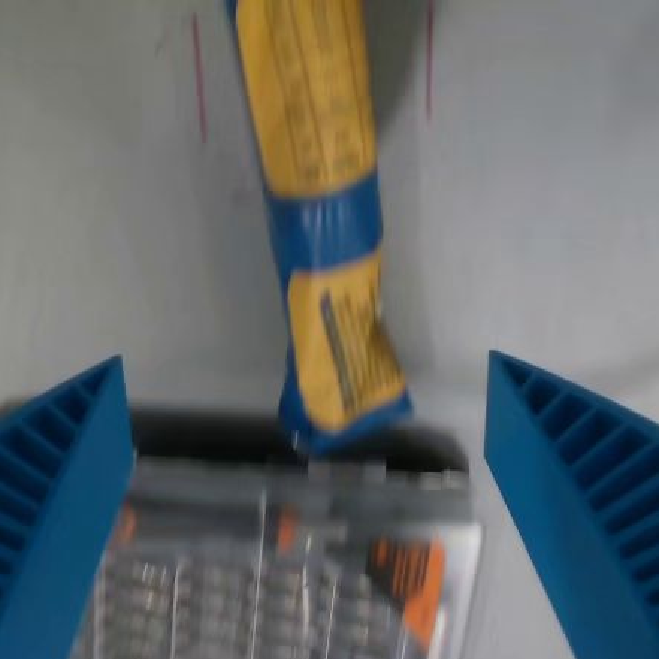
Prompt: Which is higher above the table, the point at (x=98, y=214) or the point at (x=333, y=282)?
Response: the point at (x=333, y=282)

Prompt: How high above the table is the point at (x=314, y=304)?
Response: 1.3 inches

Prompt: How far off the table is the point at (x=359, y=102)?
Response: 1.2 inches

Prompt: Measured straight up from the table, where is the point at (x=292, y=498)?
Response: 0.7 inches

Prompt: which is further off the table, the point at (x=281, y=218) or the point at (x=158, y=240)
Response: the point at (x=281, y=218)

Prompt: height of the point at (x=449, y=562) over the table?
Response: 1.0 inches

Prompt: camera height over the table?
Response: 10.6 inches

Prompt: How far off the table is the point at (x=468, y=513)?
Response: 0.8 inches

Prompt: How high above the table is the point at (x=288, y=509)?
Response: 0.7 inches

